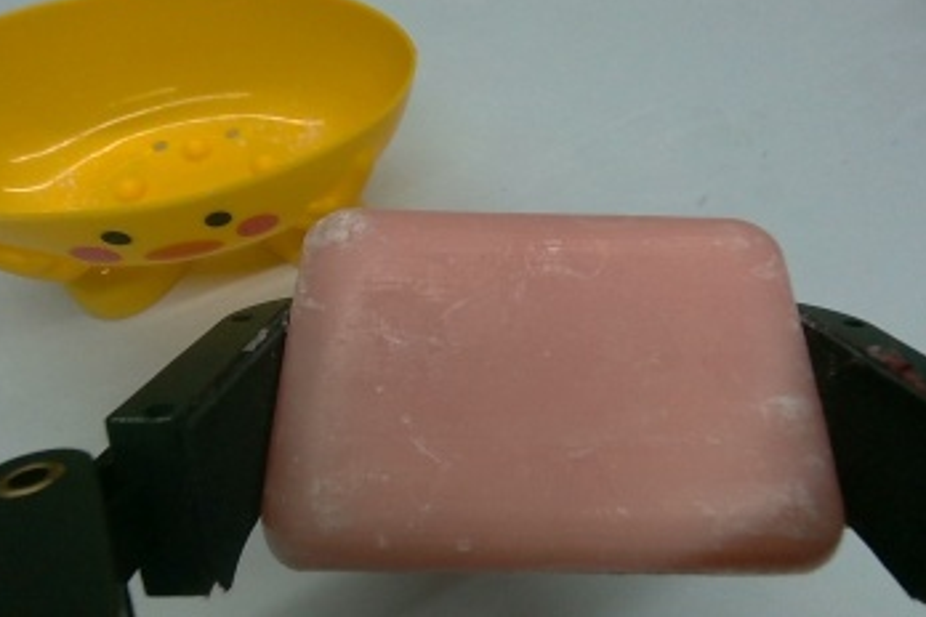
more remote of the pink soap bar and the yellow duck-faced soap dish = yellow duck-faced soap dish
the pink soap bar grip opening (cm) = 4.7
